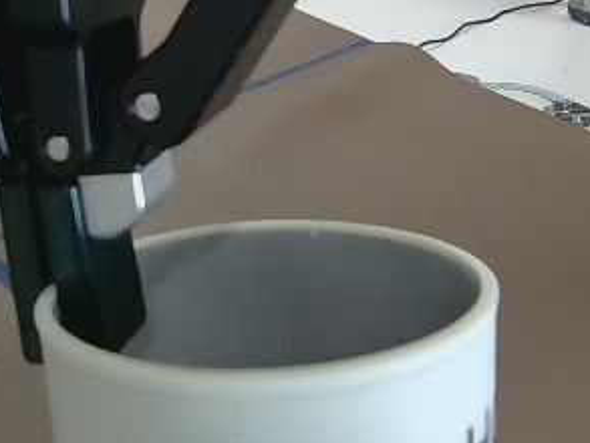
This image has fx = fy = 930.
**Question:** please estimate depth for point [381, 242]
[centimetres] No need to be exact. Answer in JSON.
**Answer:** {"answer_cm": 18}

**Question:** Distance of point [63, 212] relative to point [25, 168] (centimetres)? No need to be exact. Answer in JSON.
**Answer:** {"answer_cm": 1}

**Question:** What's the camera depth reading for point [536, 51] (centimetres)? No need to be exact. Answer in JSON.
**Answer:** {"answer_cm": 105}

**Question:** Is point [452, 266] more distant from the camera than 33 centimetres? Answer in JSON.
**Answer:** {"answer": false}

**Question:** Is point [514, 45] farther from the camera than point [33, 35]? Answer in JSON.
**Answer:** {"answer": true}

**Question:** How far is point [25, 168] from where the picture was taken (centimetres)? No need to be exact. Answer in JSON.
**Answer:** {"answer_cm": 17}

